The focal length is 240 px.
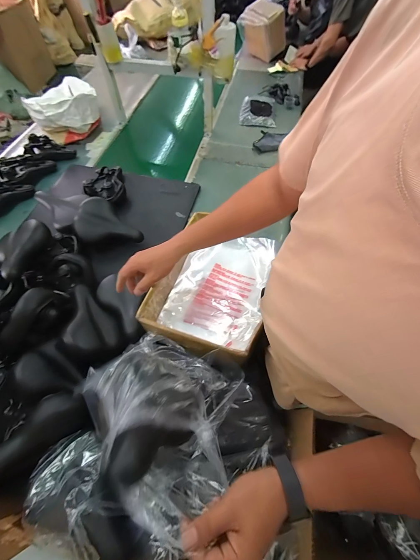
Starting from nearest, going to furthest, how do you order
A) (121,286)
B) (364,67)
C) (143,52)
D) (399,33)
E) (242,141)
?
(399,33) → (364,67) → (121,286) → (242,141) → (143,52)

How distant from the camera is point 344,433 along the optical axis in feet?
2.185

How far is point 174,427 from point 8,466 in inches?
16.75

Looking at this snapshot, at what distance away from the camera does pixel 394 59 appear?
20.7 centimetres

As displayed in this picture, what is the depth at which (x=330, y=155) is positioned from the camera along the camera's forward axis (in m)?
0.260

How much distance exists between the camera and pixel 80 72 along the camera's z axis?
76.33 inches

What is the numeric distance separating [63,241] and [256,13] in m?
1.930

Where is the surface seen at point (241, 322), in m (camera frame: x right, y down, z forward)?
(0.095, 0.126, 0.703)

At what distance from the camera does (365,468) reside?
29.6 cm

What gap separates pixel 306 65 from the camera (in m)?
1.671

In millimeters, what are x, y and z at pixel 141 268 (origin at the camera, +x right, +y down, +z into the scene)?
(-141, -25, 489)

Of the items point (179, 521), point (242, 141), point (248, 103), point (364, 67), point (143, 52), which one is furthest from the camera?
point (143, 52)

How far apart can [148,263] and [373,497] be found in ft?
1.562

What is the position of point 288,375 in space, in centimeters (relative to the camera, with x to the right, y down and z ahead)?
(15.9, 19.4, 48.2)

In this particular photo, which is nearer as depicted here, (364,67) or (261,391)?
(364,67)

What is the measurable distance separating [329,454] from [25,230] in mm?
1041

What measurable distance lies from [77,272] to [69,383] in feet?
1.153

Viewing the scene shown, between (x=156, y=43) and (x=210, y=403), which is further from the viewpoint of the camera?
(x=156, y=43)

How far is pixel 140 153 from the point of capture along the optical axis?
5.077 feet

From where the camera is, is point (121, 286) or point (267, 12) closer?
point (121, 286)

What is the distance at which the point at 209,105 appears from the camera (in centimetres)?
123.0

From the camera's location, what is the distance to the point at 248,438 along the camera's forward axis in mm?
554

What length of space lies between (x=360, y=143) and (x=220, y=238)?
0.307 metres
